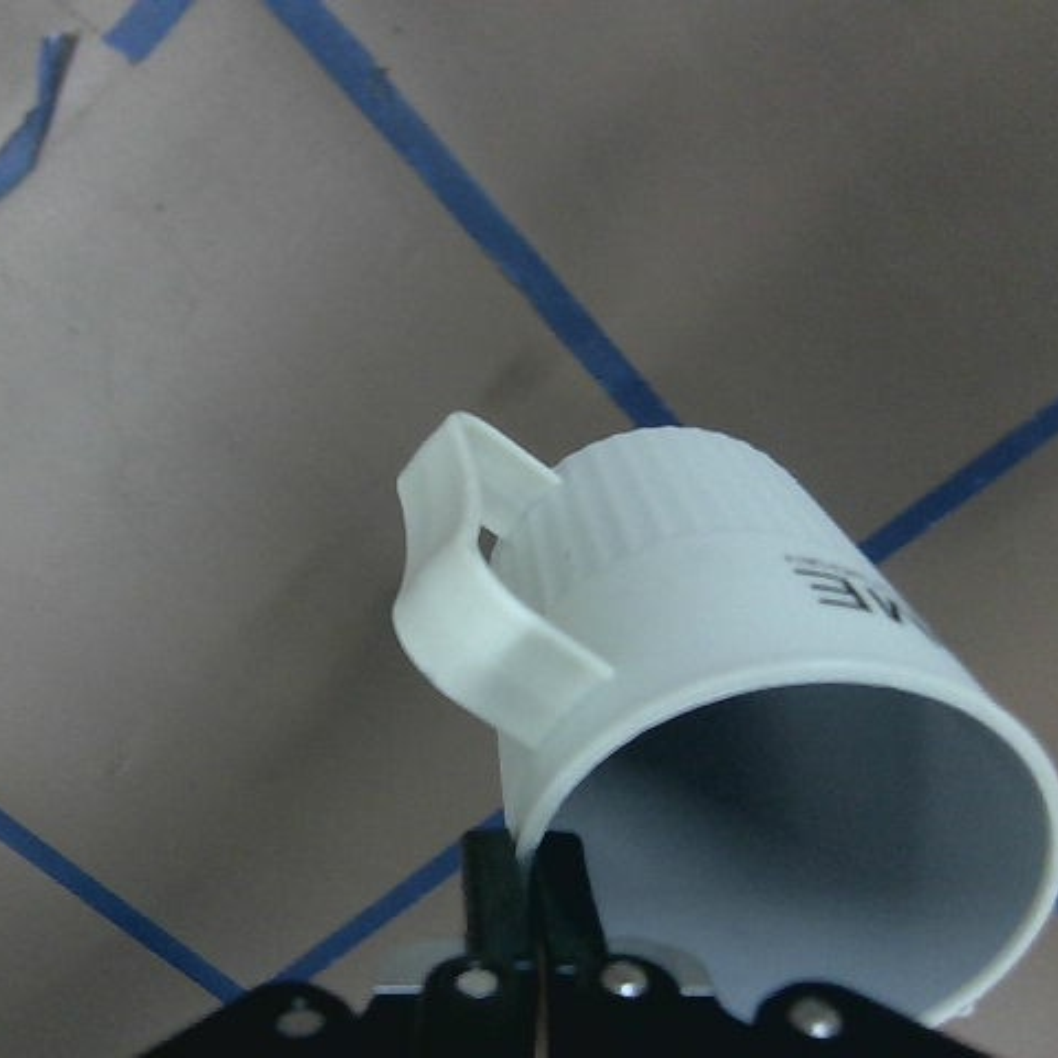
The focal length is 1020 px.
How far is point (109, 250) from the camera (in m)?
0.273
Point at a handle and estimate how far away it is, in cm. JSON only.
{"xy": [488, 651], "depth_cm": 15.6}
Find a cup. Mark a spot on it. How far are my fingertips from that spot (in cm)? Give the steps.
Where the fingertips would meet: at (517, 899), depth ≈ 16.0 cm
Cup: at (801, 799), depth ≈ 21.0 cm
Ahead = object depth - fingertip depth = 21.0 - 16.0 = 5.0 cm
Right of the fingertips ≈ 6.2 cm
Down from the fingertips ≈ -0.3 cm
Straight-line distance = √(ahead² + right² + down²) = √(5.0² + 6.2² + (-0.3)²) = 8.0 cm
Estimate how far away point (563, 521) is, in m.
0.192
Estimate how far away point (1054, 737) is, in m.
0.351
